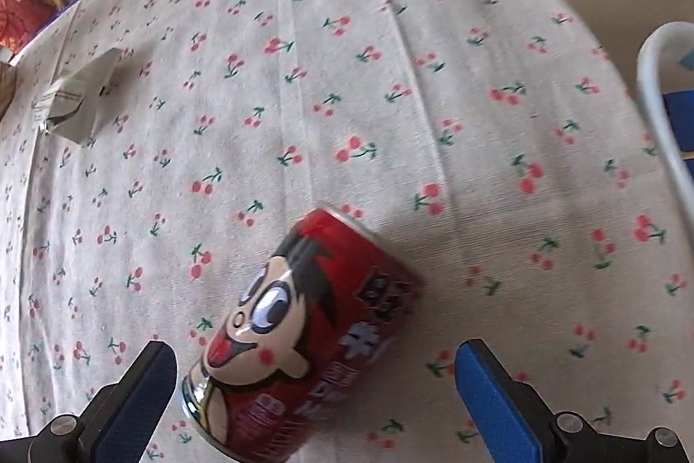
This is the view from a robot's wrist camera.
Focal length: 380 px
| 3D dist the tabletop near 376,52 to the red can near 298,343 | 15.0 centimeters |
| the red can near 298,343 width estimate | 4.6 centimeters |
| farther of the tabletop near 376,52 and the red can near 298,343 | The tabletop |
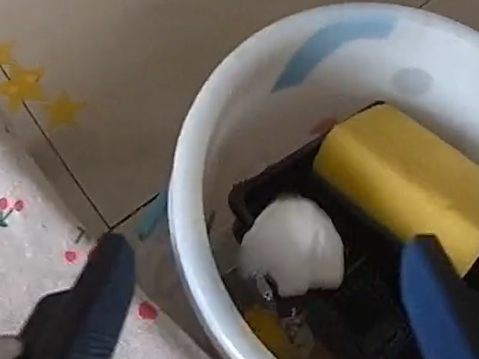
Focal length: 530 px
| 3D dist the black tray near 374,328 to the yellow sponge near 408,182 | 6.5 centimeters |
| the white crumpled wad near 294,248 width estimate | 4.2 centimeters |
